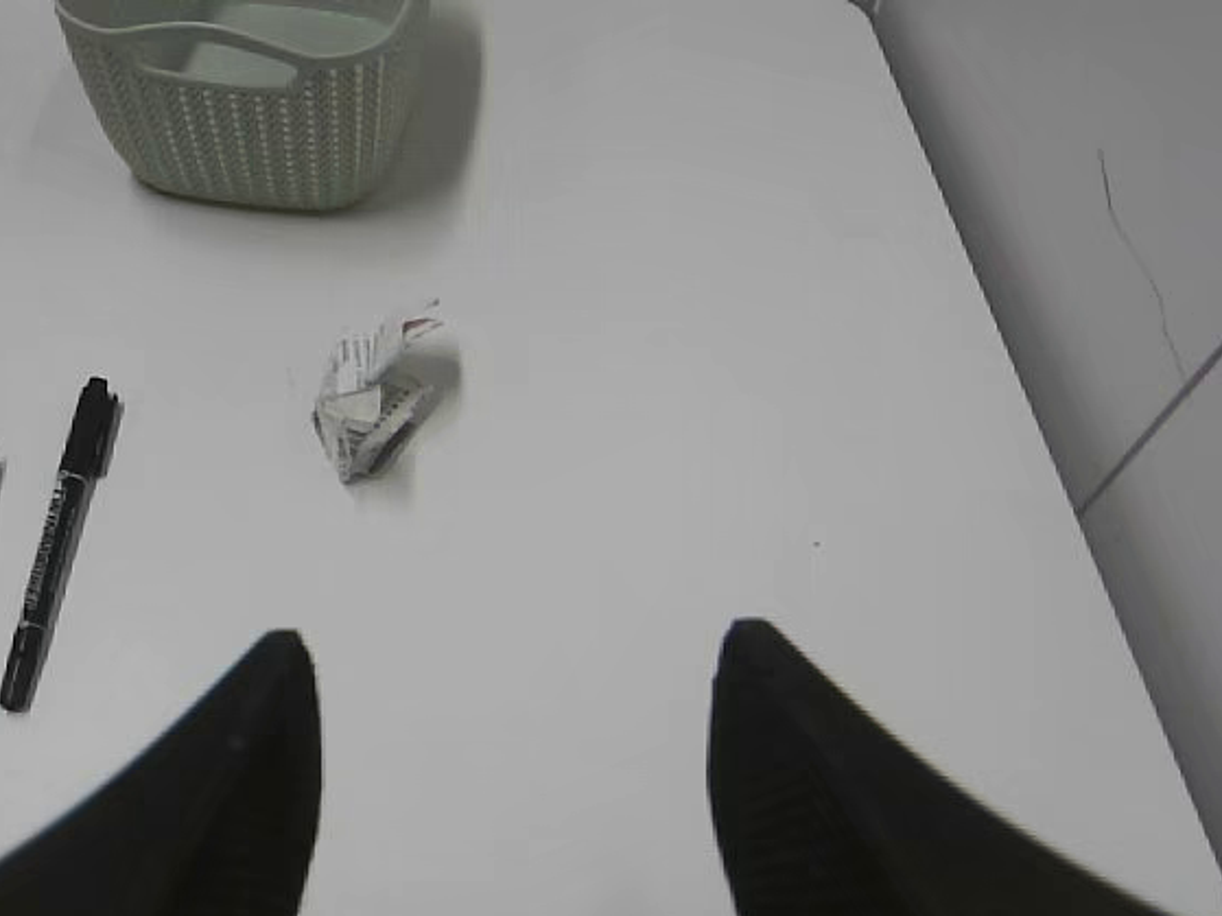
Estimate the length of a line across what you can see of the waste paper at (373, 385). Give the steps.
True size ≈ 4.5 cm
Opposite edges: (326, 370), (427, 404)
Apparent size = √((427 − 326)² + (404 − 370)²) = 107 px
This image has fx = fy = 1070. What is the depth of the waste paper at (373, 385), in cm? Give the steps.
Depth = focal length × true size / apparent size = 1070 × 4.5 / 107 = 45.0 cm
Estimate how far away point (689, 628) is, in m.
0.390
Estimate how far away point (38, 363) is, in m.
0.438
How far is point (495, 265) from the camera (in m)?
0.498
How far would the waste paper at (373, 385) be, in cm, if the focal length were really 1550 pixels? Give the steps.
Depth = focal length × true size / apparent size = 1550 × 4.5 / 107 = 65.2 cm
